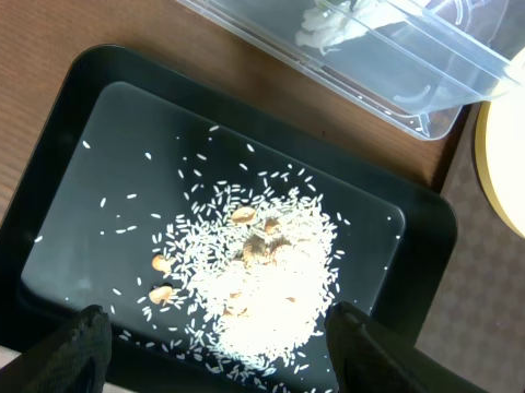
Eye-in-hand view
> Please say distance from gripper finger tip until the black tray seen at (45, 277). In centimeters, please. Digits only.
18.5
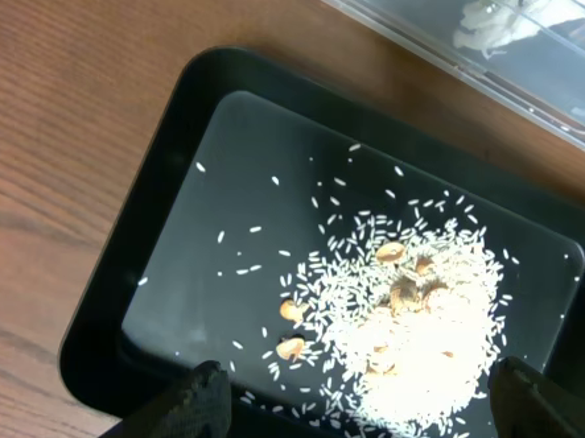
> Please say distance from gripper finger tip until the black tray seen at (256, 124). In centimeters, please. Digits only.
18.3
